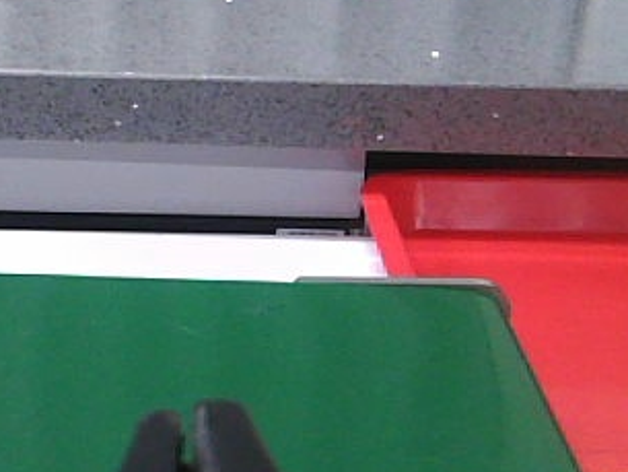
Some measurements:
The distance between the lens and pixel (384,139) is 52.5cm.
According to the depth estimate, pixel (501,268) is 53.4cm from the camera.
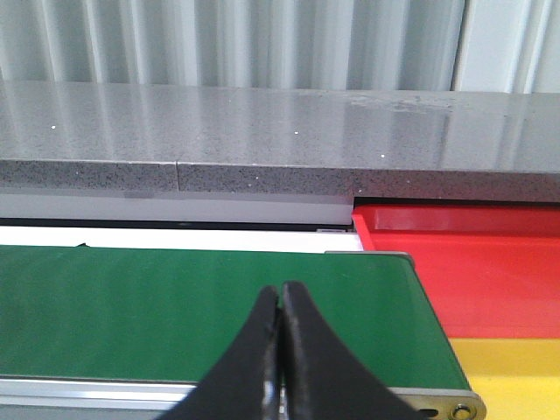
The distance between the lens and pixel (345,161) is 53.6cm.
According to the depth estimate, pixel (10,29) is 103.5cm from the camera.
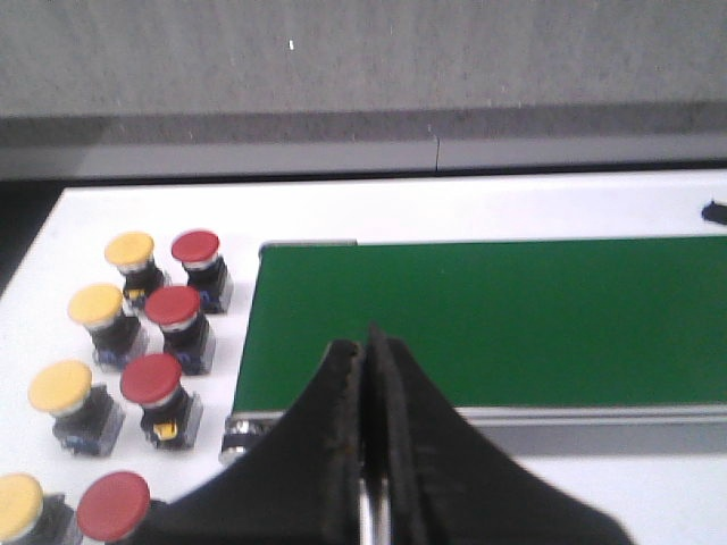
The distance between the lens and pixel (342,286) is 42.1cm.
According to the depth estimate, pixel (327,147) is 58.9cm from the camera.
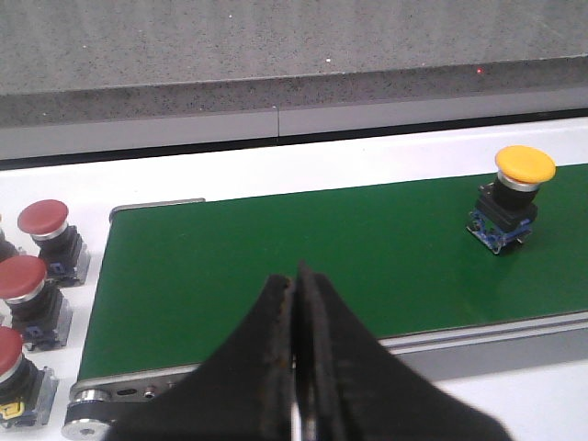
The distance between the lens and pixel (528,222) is 33.8cm.
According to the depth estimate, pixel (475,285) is 32.7cm from the camera.
